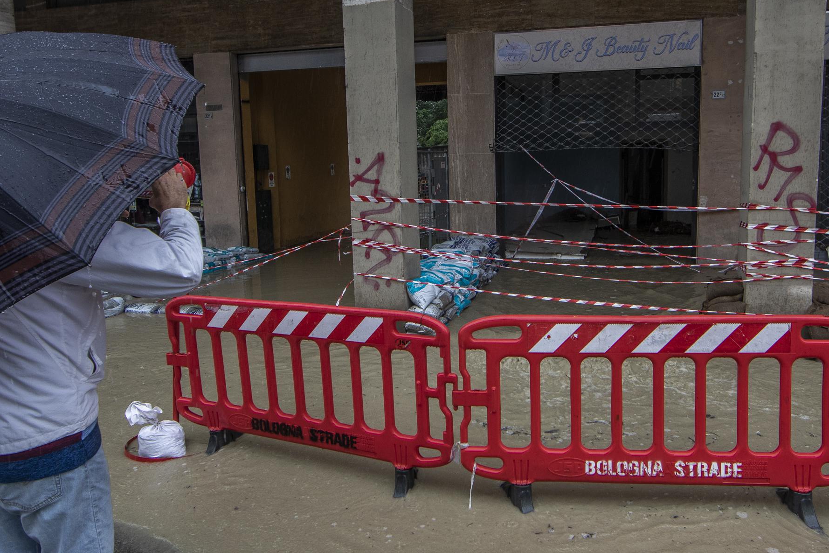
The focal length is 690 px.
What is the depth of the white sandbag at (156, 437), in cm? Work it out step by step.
Edges: (133, 448), (185, 448)
Physical size ≈ 32.6 cm
Size in pixels = 185 - 133 = 52 px
Distance from the camera = focal length * physical size / size in pixels = 690 * 32.6 / 52 = 432.6 cm
